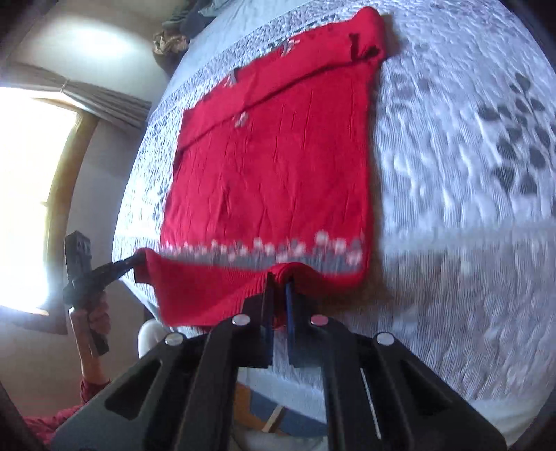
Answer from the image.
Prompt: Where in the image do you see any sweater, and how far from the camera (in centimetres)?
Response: x=270, y=166, 25.5 cm

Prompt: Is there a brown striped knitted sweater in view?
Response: no

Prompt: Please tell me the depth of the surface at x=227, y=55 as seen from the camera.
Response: 49.5 cm

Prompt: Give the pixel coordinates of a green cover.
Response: I don't see any green cover in this image.

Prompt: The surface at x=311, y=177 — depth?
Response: 21.4 cm

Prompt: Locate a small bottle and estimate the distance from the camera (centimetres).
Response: I can't tell, because I don't see any small bottle.

